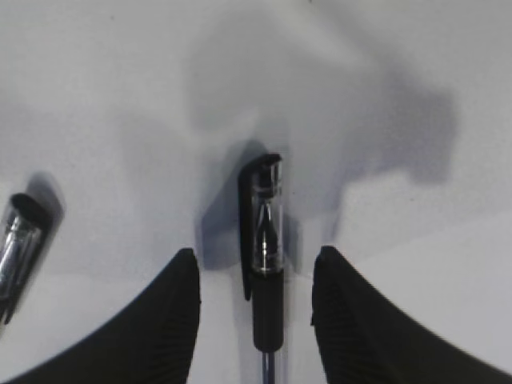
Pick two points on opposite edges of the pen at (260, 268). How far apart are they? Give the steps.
Physical size ≈ 1.3 cm
Edge pixels: (241, 269), (282, 268)
Size in the image = √((282 - 241)² + (269 - 268)²) = 41 px
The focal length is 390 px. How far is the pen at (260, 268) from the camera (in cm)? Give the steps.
Distance = focal length · physical size / size in the image = 390 · 1.3 / 41 = 12.4 cm
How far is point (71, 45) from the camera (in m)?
0.10
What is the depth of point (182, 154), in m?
0.12
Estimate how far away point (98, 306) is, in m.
0.14
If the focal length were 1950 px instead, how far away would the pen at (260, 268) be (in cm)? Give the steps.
Distance = focal length · physical size / size in the image = 1950 · 1.3 / 41 = 61.8 cm
